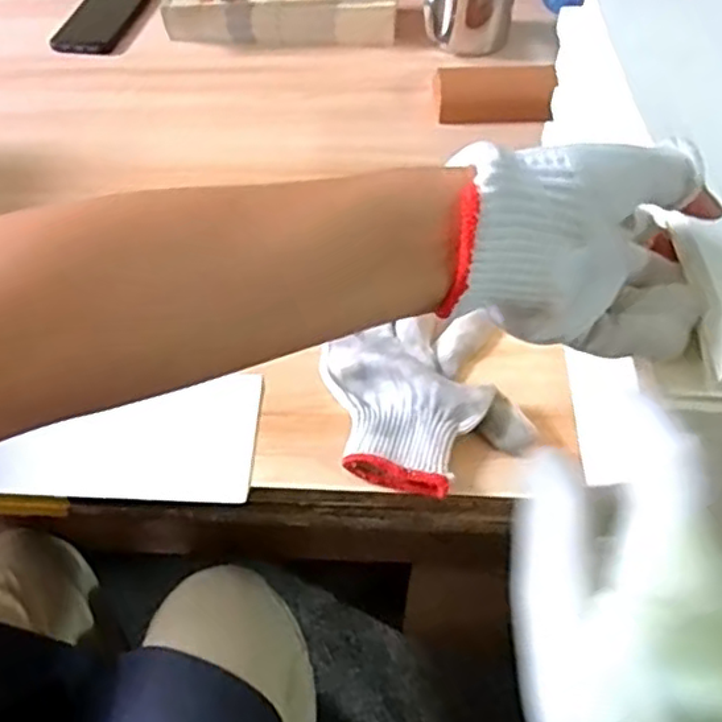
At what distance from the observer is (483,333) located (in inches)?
22.03

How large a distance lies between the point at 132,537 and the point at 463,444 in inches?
13.97

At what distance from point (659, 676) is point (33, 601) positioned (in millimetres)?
521

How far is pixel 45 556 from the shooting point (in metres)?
0.637

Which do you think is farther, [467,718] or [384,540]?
[467,718]

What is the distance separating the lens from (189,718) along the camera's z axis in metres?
0.521

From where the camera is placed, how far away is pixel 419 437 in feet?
1.598

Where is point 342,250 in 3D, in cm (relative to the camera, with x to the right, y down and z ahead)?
(-0.7, -4.0, 26.5)

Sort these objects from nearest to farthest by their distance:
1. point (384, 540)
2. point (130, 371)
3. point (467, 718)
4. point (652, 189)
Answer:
point (130, 371)
point (652, 189)
point (384, 540)
point (467, 718)

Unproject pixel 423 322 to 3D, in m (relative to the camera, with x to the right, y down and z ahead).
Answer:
(0.045, -0.028, 0.554)

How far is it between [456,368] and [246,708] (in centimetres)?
28.4

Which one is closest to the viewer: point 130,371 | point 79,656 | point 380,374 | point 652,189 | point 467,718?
point 130,371

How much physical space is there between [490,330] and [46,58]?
0.605 meters

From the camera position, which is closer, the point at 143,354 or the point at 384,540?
the point at 143,354

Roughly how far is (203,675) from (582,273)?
401mm

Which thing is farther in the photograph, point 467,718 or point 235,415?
point 467,718

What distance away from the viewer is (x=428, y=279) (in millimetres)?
280

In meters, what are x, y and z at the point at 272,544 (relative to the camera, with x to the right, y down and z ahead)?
(-0.083, 0.171, 0.696)

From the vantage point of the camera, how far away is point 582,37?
0.574 meters

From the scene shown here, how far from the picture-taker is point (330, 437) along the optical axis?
1.638ft

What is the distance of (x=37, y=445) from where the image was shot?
0.484 metres

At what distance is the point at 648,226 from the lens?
373mm

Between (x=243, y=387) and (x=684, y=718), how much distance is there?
35.8 cm
